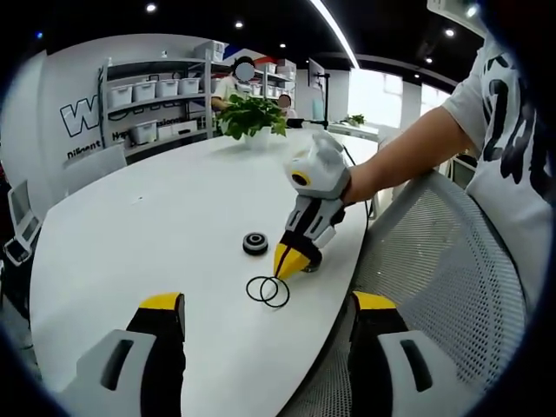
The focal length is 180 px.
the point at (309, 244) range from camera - 22.9 centimetres
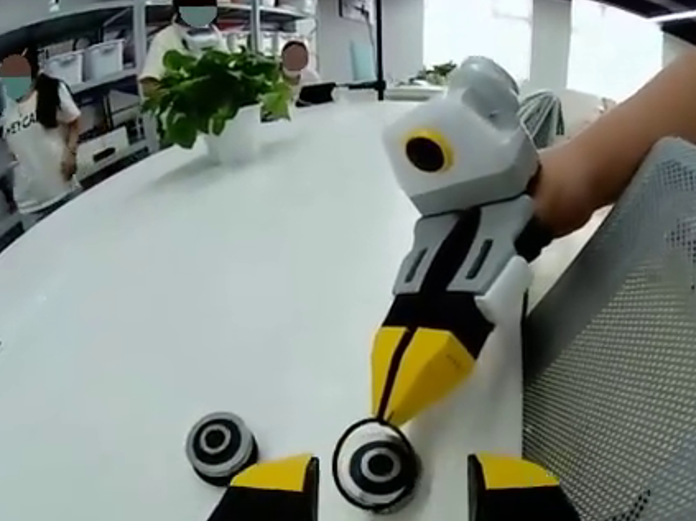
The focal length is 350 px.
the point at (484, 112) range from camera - 16.3 centimetres
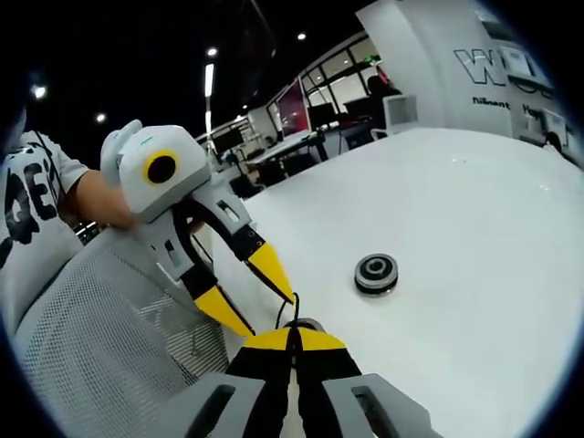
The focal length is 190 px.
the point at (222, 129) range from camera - 408.8 centimetres
